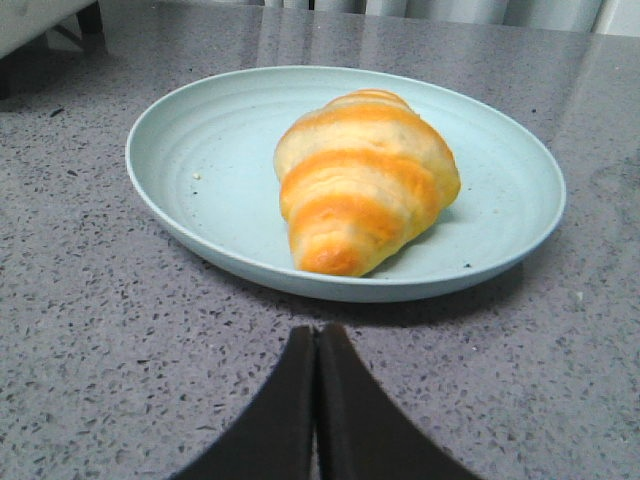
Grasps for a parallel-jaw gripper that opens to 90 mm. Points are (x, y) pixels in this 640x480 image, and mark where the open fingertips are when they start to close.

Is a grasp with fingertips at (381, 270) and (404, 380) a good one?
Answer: Yes

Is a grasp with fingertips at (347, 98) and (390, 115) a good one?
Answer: No

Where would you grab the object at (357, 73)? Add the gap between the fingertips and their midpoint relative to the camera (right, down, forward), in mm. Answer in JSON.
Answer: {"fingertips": [[363, 117], [372, 96]], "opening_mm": 37, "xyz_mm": [30, -82, 326]}

